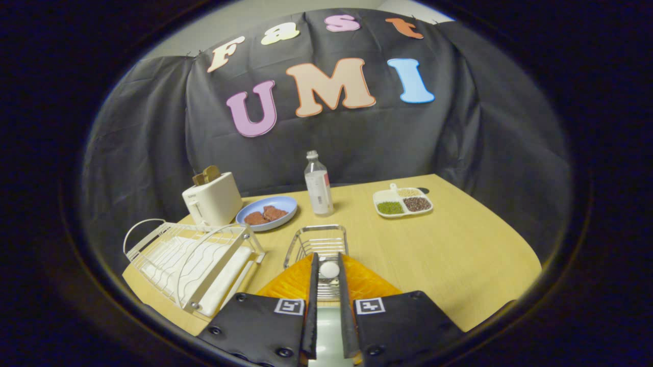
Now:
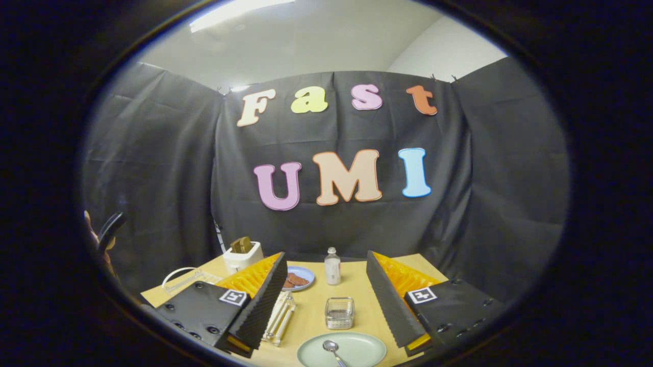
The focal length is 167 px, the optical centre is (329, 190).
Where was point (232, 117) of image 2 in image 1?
[203, 69]
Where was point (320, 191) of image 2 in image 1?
[299, 102]
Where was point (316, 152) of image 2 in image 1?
[290, 66]
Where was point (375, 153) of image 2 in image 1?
[360, 60]
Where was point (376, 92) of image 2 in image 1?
[352, 19]
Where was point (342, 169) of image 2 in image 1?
[322, 77]
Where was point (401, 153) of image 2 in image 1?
[390, 62]
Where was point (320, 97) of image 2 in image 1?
[290, 28]
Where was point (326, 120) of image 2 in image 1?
[299, 42]
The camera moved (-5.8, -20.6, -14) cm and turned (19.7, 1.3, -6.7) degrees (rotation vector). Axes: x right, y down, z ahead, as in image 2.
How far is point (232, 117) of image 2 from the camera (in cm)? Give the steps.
Match in image 1: (203, 69)
Lens distortion: too large to triangulate
Depth ≈ 94.9 cm
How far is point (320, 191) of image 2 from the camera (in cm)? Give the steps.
Match in image 1: (299, 102)
Lens distortion: too large to triangulate
Depth ≈ 87.2 cm
